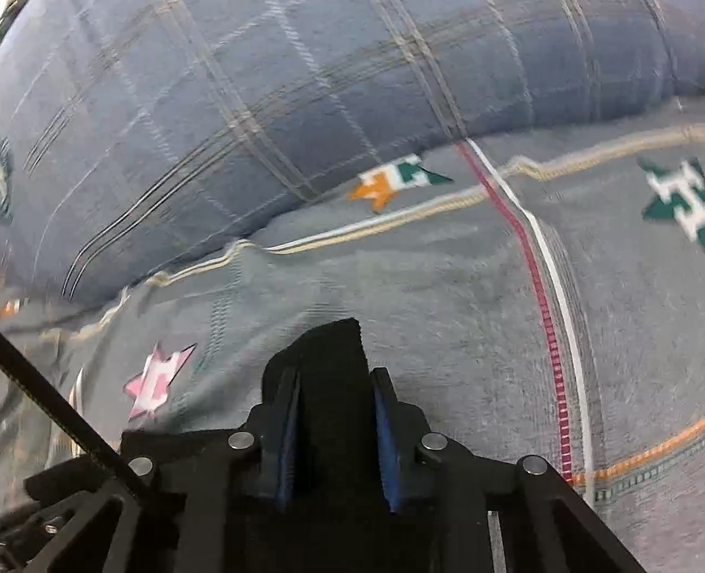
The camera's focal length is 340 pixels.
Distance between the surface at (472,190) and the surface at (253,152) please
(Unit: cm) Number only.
19.5
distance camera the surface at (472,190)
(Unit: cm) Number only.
23.5
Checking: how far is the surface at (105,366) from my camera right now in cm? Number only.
30.1
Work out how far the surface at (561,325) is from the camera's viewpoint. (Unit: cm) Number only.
14.8
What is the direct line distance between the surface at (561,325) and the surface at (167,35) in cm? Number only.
37.4
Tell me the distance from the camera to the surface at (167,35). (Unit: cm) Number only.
20.7
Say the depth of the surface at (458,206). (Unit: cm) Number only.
23.0
